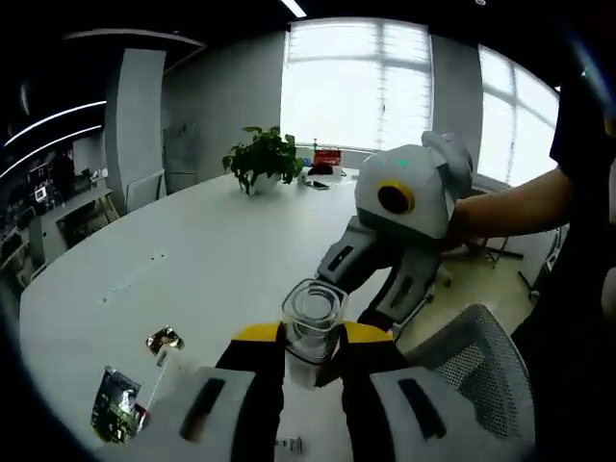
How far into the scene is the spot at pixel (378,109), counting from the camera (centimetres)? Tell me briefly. 191.3 cm, roughly.
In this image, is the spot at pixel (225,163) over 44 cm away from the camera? yes
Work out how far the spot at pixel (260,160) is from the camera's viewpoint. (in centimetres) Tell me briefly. Somewhere near 83.7 cm.
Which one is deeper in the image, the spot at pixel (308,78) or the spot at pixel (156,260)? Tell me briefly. The spot at pixel (308,78).
